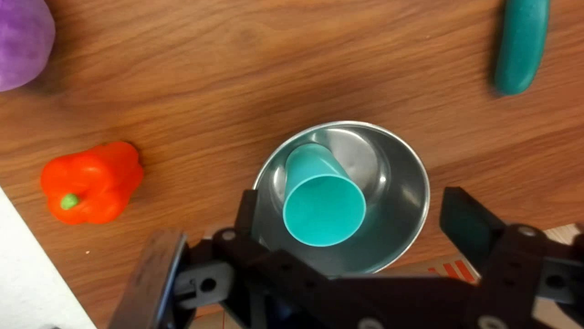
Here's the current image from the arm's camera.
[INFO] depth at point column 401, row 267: 30.6 centimeters
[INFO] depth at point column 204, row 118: 24.6 centimeters
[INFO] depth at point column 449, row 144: 26.3 centimeters
